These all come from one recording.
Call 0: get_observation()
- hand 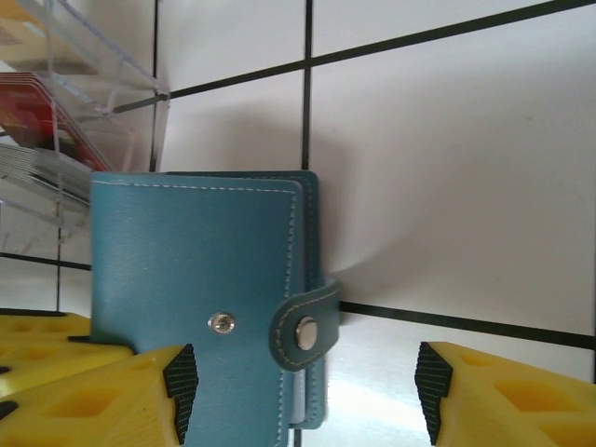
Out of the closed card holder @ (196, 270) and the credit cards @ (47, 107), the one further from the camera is the credit cards.
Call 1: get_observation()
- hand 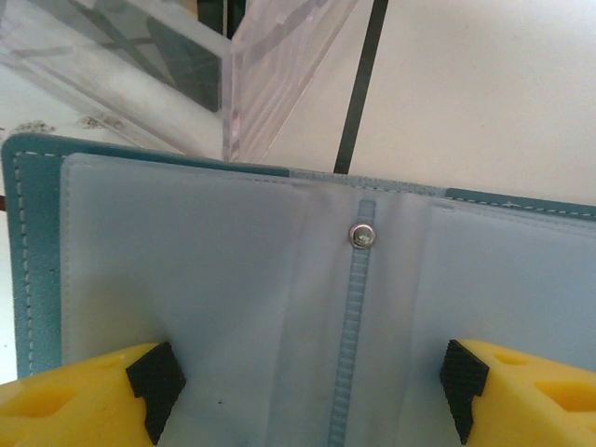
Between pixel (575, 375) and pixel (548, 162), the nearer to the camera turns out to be pixel (575, 375).
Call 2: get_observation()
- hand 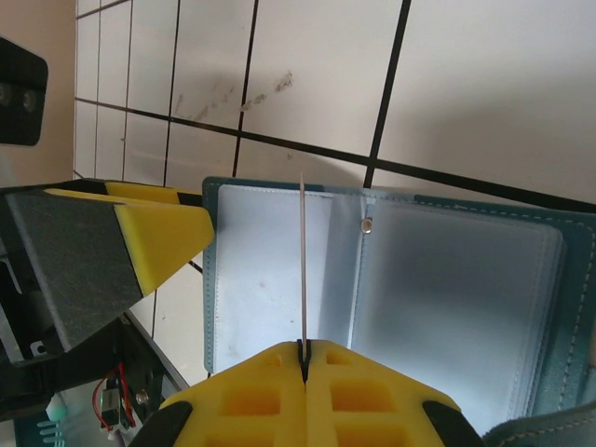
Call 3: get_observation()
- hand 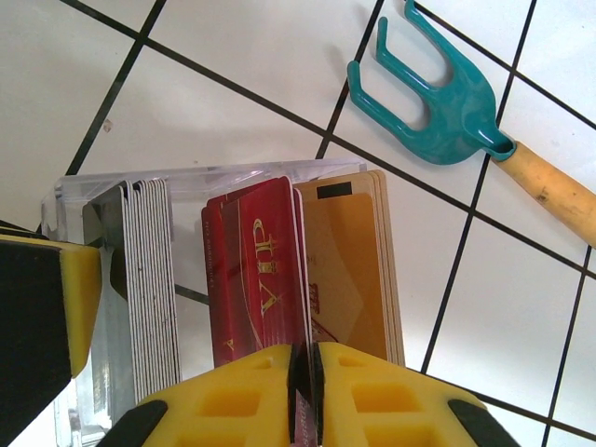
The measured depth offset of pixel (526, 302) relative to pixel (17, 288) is 0.149 metres.
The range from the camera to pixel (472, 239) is 0.218 metres.
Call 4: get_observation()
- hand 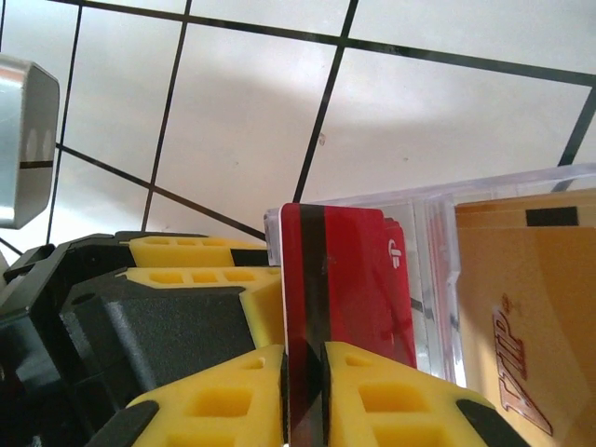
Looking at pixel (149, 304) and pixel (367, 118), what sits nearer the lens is pixel (149, 304).
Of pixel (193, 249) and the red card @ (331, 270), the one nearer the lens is the red card @ (331, 270).
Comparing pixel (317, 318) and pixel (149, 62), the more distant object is pixel (149, 62).
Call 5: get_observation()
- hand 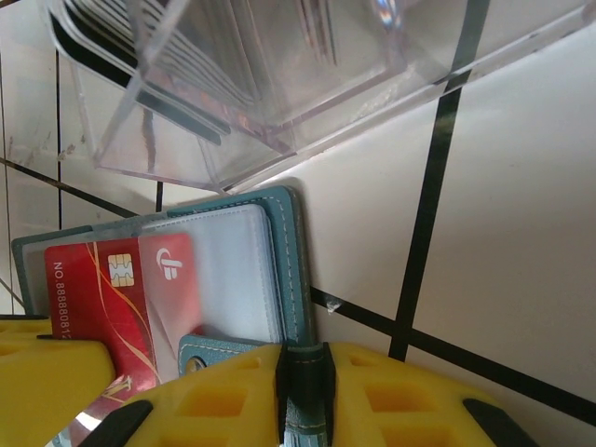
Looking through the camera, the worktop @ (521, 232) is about 0.065 metres away.
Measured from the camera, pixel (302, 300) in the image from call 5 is 0.093 metres away.
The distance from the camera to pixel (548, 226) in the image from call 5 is 0.063 metres.
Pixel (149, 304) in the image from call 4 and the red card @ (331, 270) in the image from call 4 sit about 0.050 metres from each other.
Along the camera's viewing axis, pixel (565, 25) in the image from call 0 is 0.109 metres out.
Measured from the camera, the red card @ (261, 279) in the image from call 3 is 0.103 metres away.
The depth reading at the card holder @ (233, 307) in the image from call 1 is 0.094 metres.
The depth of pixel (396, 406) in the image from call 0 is 0.134 metres.
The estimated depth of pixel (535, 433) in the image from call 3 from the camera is 0.224 metres.
